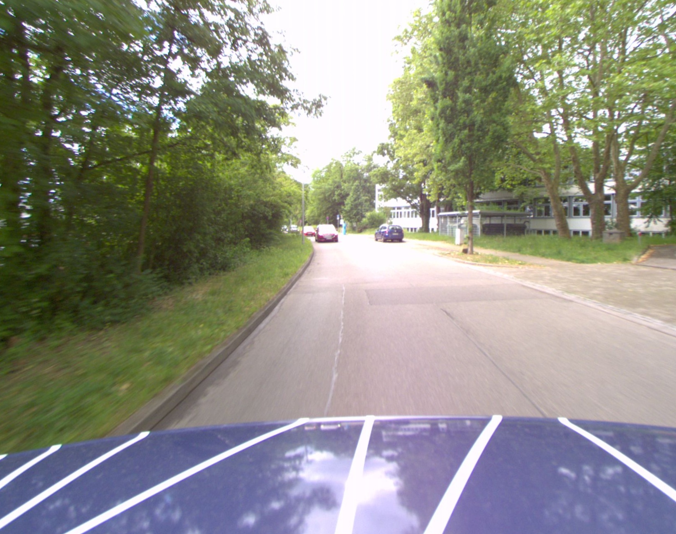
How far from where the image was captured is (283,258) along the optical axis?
1571cm

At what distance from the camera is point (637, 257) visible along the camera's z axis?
1332cm

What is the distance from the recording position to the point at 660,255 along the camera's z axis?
1457cm

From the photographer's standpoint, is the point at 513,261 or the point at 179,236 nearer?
the point at 179,236

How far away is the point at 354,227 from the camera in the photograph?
64004mm

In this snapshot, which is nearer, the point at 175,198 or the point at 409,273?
the point at 175,198

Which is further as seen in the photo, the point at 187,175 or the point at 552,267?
the point at 552,267

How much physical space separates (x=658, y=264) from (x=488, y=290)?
8288 mm

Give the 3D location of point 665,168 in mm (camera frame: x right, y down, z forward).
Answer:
(26741, -7923, 27641)

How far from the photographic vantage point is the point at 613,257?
45.7ft

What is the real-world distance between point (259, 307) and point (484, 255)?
40.0 ft

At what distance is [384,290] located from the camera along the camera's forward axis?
949 cm

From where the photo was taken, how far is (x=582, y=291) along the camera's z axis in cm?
809

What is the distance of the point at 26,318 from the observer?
512cm

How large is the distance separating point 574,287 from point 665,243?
17207 mm

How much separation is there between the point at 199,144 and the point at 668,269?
47.0 ft

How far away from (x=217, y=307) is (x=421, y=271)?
24.1 ft

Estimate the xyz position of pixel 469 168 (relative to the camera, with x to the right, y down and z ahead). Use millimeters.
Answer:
(5612, -4149, 15098)

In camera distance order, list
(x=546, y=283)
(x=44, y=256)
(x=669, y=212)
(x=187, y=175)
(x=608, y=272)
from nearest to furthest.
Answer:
(x=44, y=256) < (x=546, y=283) < (x=187, y=175) < (x=608, y=272) < (x=669, y=212)

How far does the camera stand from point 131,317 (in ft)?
20.7

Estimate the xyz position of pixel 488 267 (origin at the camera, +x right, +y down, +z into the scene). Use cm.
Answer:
(520, 0, 1252)

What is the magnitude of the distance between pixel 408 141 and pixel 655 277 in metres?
15.7

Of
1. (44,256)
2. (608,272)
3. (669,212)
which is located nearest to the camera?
(44,256)
